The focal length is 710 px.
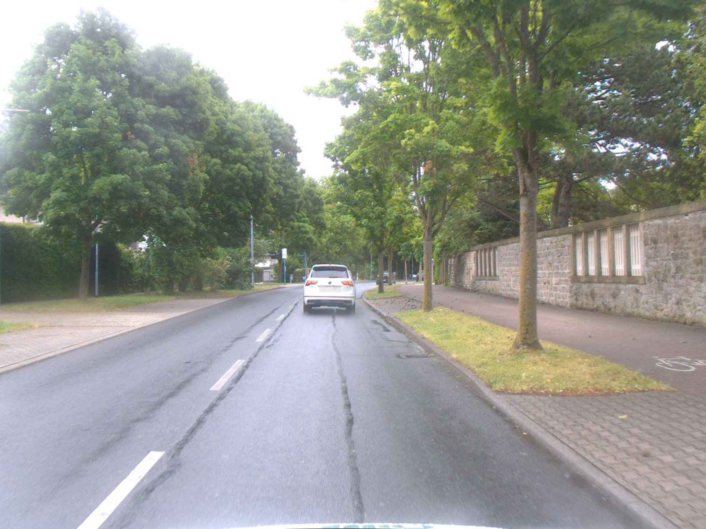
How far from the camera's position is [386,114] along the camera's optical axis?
2095 cm

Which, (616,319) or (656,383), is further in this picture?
(616,319)

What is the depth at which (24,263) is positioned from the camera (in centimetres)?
2843

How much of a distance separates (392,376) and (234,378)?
2.29m

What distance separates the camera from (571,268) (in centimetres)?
2194

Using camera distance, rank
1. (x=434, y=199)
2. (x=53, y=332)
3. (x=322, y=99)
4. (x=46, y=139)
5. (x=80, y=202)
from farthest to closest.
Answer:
(x=80, y=202) > (x=46, y=139) > (x=322, y=99) > (x=434, y=199) > (x=53, y=332)

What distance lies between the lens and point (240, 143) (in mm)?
35187

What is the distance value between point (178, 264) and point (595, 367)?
2764 centimetres

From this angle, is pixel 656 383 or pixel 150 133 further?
pixel 150 133

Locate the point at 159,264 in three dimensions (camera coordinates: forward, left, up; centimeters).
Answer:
(3496, 955, 1)

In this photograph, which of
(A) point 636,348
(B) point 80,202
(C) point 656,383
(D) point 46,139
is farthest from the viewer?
(B) point 80,202

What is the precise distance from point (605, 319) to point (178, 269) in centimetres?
2365

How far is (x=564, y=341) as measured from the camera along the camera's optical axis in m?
13.0

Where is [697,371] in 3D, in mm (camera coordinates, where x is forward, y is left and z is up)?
(9035, -4323, -1287)

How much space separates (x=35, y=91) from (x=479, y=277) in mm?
21206

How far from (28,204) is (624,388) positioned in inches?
858

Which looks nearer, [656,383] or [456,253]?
[656,383]

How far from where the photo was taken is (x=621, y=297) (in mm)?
18202

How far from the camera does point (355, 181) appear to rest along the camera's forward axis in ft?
135

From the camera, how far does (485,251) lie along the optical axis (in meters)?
34.0

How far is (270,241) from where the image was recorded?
6905 centimetres

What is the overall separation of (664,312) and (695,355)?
19.5ft

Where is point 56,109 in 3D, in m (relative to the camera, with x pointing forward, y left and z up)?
(22.94, 9.62, 4.81)
